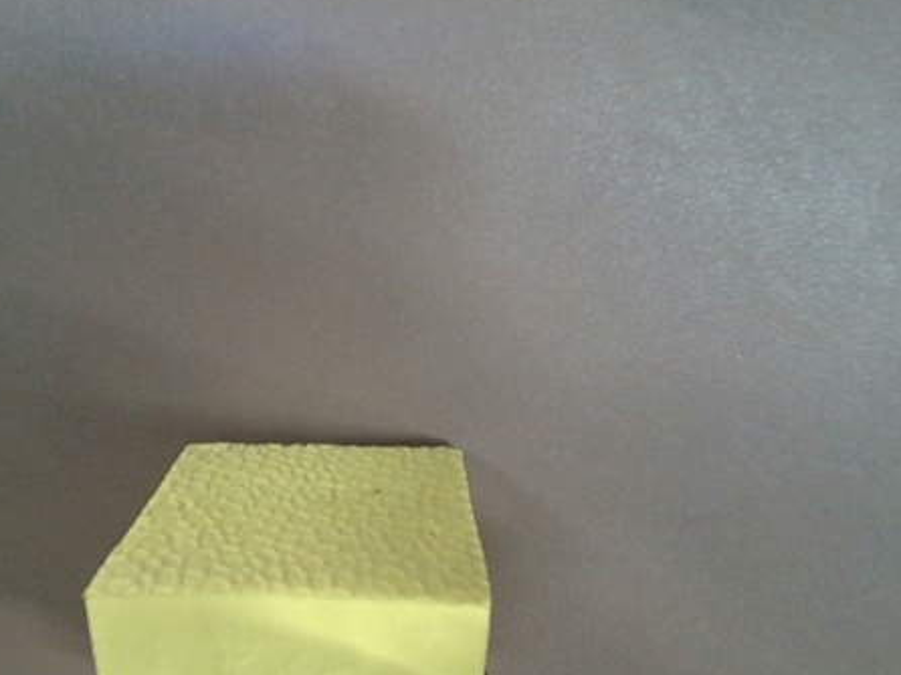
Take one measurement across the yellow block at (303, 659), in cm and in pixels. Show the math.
Physical size ~ 5.8 cm
Edge pixels: (95, 659), (483, 659)
Apparent size = 483 - 95 = 388 px
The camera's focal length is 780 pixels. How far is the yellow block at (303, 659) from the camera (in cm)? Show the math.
Depth = focal length * physical size / apparent size = 780 * 5.8 / 388 = 11.7 cm
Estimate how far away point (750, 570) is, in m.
0.173
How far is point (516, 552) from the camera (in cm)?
17.5
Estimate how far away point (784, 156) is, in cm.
14.8
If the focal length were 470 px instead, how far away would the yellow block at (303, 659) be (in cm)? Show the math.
Depth = focal length * physical size / apparent size = 470 * 5.8 / 388 = 7.0 cm
